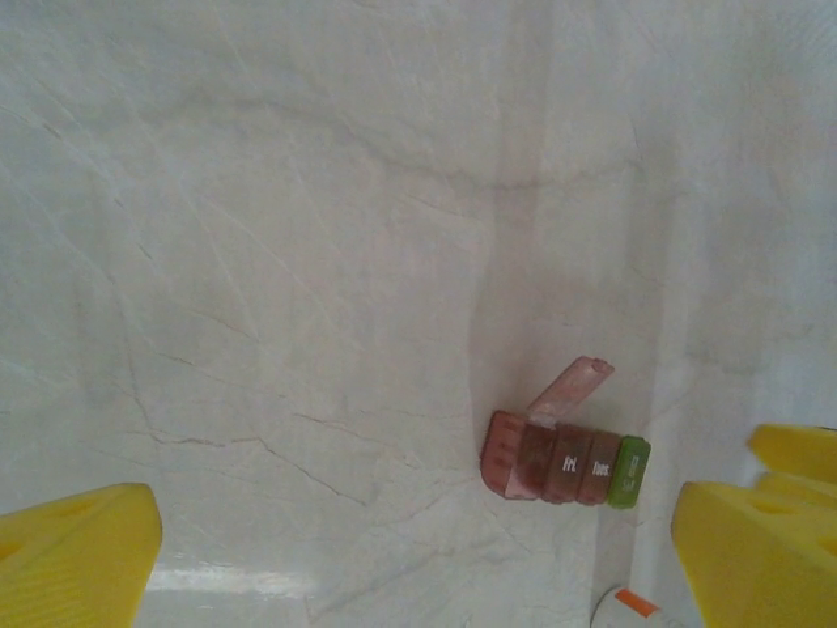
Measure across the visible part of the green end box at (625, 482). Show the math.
Actual size ~ 4.2 cm
Endpoints: (619, 508), (638, 437)
Size in the image = sqrt((638 - 619)**2 + (508 - 437)**2) = 73 px
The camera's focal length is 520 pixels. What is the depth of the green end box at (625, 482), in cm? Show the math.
Depth = focal length * actual size / size in the image = 520 * 4.2 / 73 = 29.9 cm
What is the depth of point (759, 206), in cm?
39.3
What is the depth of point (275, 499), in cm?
19.4
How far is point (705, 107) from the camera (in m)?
0.331
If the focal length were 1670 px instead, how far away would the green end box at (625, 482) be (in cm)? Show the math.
Depth = focal length * actual size / size in the image = 1670 * 4.2 / 73 = 96.1 cm
